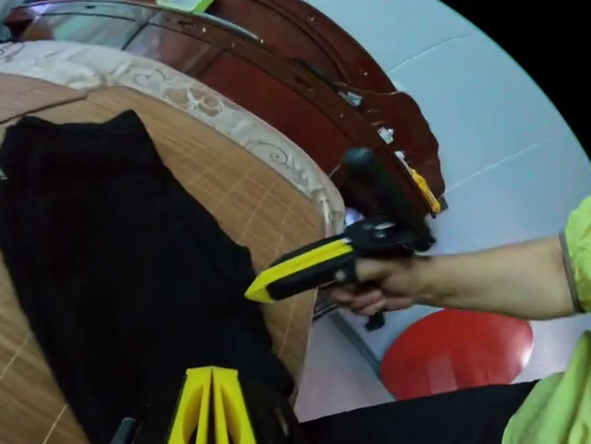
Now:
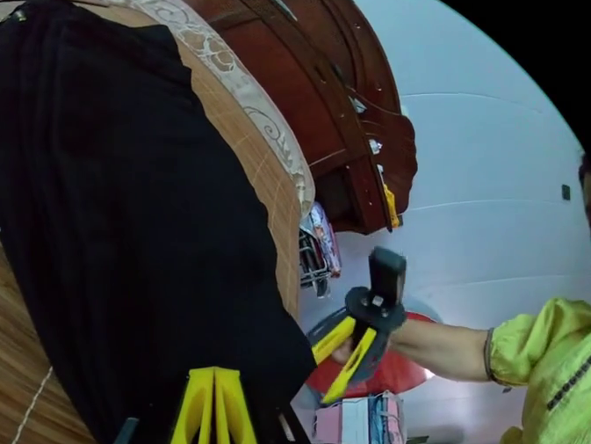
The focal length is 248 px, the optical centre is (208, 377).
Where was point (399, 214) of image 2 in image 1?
[438, 196]
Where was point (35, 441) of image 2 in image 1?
[56, 437]
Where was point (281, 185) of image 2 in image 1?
[292, 209]
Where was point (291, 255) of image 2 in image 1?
hidden
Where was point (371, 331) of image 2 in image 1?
moved
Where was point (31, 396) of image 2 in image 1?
[55, 415]
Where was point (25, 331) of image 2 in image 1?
[53, 383]
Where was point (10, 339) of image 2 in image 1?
[45, 388]
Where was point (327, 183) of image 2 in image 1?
[354, 187]
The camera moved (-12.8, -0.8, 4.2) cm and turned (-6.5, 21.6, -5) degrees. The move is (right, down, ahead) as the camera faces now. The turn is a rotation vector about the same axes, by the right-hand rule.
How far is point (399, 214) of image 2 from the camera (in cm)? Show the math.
Same point in image 1: (438, 196)
Lens distortion: too large to triangulate
Depth: about 80.3 cm
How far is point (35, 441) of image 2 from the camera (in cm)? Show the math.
Same point in image 1: (56, 437)
Lens distortion: too large to triangulate
Depth: about 9.5 cm
